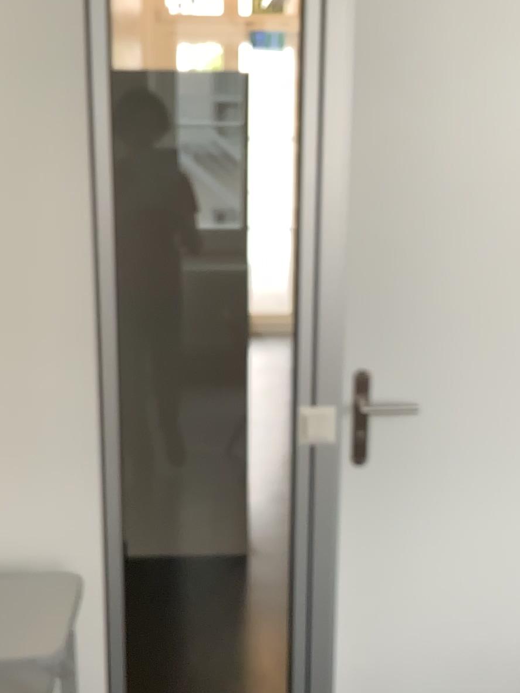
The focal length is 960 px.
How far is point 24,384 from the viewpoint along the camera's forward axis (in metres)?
2.06

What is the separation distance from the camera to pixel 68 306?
2.04m

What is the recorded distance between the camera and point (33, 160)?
6.45 feet

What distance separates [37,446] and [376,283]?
0.83m

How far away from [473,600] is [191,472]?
5.57 ft

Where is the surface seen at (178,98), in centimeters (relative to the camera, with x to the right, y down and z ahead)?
(-30, -90, 350)

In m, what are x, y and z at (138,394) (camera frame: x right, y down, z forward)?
(-0.48, 0.19, 3.76)

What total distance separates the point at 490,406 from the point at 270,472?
208 centimetres

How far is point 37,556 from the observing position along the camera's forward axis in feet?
7.01

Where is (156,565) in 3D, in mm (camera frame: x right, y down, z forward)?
(-410, 867, 3754)

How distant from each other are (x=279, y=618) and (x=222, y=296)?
3.98 feet

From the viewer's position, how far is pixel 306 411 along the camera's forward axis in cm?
214

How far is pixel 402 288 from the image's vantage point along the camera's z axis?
7.01 feet

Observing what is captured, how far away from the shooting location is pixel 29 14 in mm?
1908

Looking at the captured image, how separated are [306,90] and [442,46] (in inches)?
12.1

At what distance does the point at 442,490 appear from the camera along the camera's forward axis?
2.24 meters

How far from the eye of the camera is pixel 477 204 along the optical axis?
211cm
